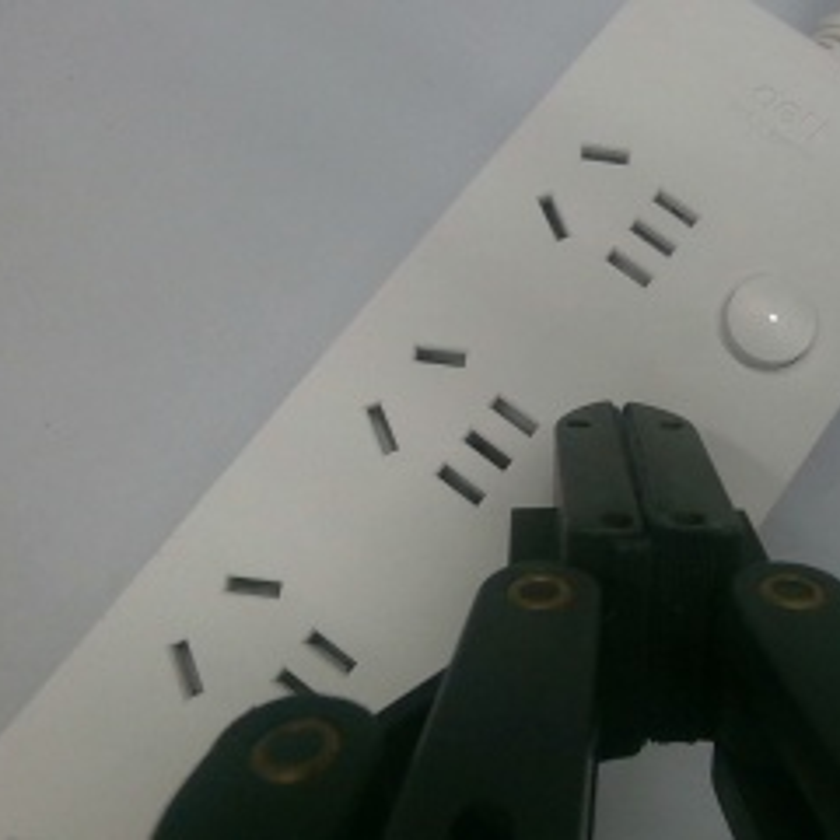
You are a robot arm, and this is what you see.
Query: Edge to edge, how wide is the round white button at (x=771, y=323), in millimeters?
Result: 14 millimeters
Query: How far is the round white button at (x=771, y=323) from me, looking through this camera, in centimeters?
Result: 11.6 centimeters
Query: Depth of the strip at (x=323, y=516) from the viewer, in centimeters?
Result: 10.8 centimeters
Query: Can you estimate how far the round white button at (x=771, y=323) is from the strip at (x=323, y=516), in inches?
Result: 2.8 inches
